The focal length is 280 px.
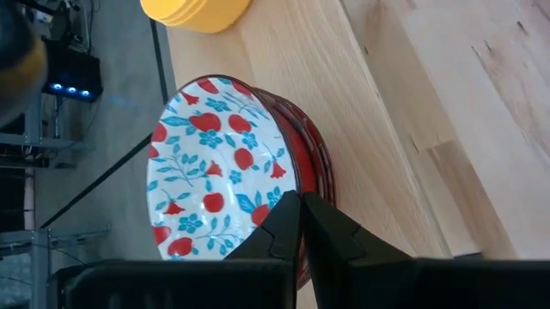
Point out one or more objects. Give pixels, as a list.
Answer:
- top patterned bowl [290,175]

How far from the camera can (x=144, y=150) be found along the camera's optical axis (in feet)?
7.511

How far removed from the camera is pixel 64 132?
295.1 centimetres

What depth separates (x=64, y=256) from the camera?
244.9 cm

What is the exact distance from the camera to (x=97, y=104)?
2987 millimetres

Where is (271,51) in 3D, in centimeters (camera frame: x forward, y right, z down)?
(23.0, -0.4, -8.7)

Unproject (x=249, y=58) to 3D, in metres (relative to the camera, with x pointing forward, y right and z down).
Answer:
(0.246, -0.024, -0.087)

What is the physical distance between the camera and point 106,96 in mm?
2865

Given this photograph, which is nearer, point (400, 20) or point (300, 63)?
point (300, 63)

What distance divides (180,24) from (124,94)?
109.07 inches

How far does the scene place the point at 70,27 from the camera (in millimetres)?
3131

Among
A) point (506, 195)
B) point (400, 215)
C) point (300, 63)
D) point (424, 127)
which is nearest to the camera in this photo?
point (400, 215)

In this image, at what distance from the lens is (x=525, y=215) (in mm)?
235

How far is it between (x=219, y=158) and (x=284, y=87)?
7.9 centimetres

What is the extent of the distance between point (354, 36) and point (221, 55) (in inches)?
5.36

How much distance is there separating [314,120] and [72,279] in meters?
2.501

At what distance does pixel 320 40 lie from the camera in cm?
20.2

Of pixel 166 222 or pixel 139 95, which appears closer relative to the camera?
pixel 166 222
